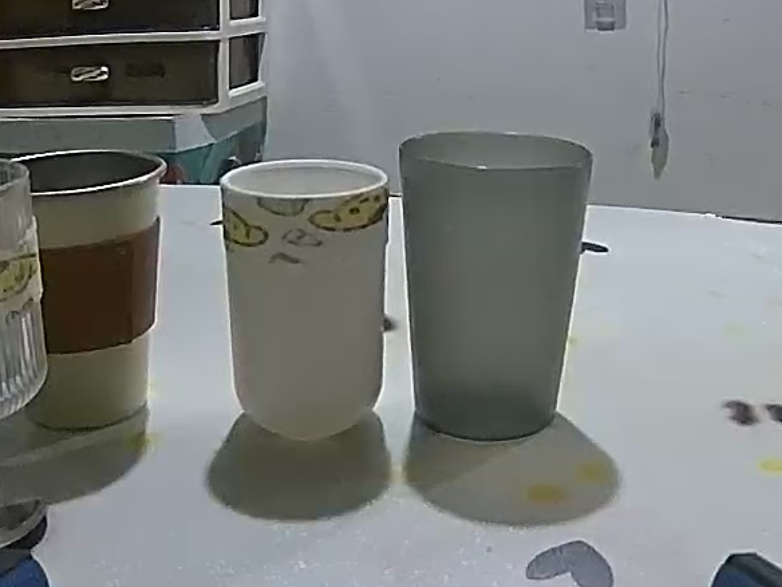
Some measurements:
Input: How long is the grey tumbler please? Reply in plain English.
Output: I'd say 125 mm.
Input: Not the length, the width: how wide is the grey tumbler? Reply in plain English.
Output: Around 64 mm, I'd say.
Input: What's the overall length of the white printed cup at pixel (303, 224)? Reply in plain English.
Output: Probably 110 mm.
Input: Measure the width of the white printed cup at pixel (303, 224) from the image. Reply in plain English.
Output: I'd say 57 mm.
Input: Distance, the brown-sleeved cup at pixel (95, 200) to the white printed cup at pixel (303, 224)? Reply in plain English.
Output: About 81 mm, straight-line.
